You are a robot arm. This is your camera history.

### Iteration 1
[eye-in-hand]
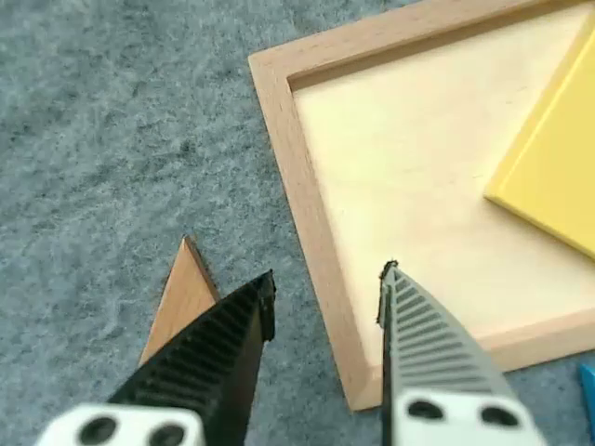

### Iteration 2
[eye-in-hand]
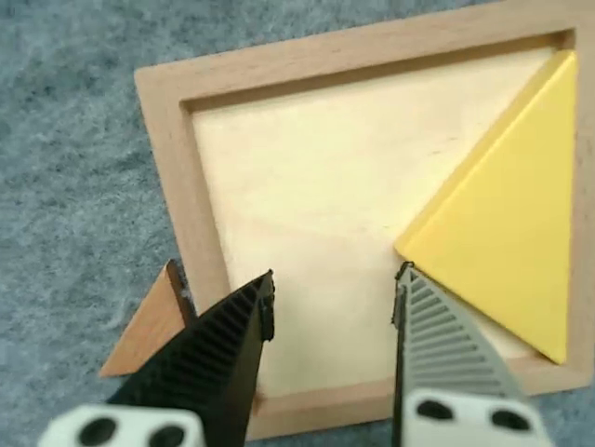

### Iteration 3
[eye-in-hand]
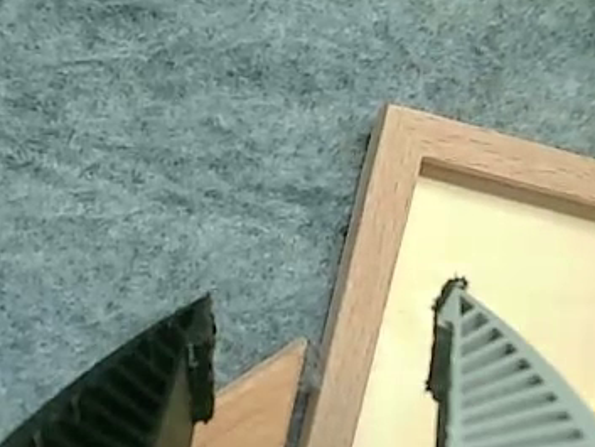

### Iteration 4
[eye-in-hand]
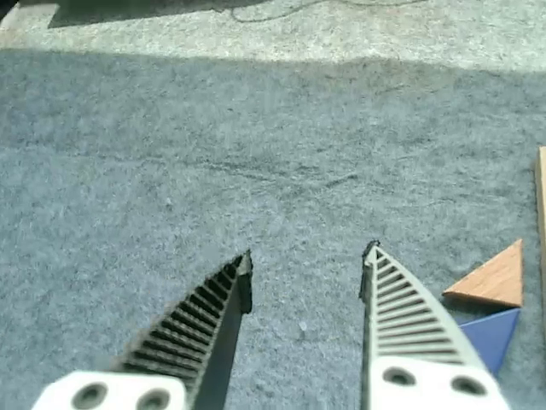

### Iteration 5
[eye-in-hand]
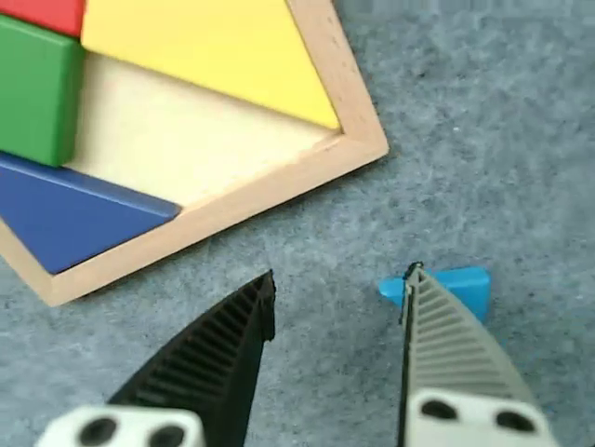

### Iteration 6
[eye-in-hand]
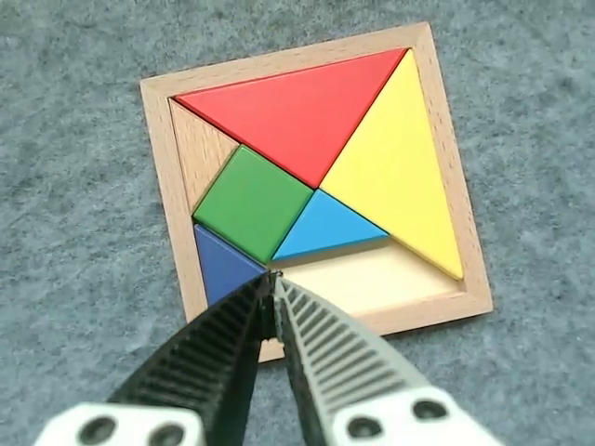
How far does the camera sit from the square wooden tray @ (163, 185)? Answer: 17.0 cm
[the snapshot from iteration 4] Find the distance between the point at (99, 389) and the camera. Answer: 7.3 cm
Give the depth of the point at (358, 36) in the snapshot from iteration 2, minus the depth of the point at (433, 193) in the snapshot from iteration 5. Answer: -2.0 cm
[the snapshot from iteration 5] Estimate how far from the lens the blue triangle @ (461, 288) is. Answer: 12.9 cm
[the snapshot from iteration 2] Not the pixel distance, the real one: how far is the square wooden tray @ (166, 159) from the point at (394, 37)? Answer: 6.8 cm
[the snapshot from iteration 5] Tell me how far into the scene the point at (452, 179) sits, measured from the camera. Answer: 12.6 cm
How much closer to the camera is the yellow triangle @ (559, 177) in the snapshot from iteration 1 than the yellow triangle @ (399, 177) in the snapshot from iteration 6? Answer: 3.4 cm
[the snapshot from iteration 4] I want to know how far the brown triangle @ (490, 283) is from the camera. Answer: 18.8 cm
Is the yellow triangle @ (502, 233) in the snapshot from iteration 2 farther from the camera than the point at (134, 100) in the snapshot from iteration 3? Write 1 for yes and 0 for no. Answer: 0
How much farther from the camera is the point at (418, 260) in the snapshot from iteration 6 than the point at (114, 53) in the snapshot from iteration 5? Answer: 6.6 cm
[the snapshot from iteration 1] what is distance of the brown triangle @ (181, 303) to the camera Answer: 14.2 cm
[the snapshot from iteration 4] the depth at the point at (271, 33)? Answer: 32.7 cm
